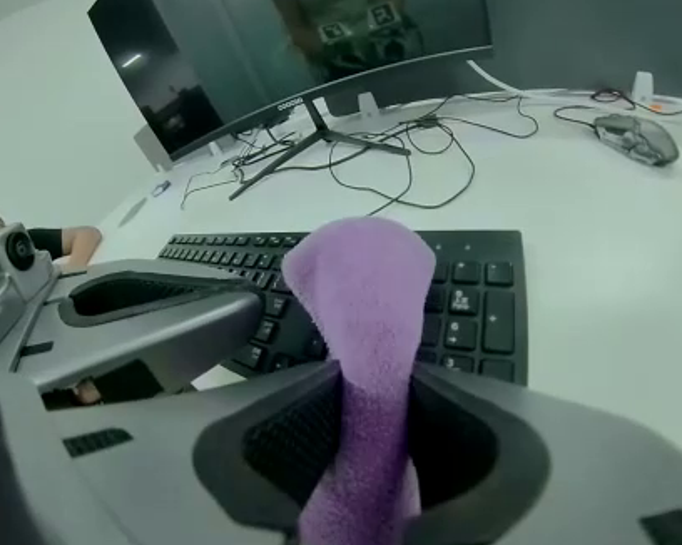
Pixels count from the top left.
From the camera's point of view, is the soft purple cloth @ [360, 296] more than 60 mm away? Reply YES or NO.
YES
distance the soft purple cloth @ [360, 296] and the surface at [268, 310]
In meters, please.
0.098 m
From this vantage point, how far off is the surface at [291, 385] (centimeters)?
8.8 cm
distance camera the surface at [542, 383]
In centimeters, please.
10.6 cm
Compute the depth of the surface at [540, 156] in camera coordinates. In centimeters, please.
21.5 cm
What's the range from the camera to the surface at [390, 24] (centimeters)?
23.4 cm
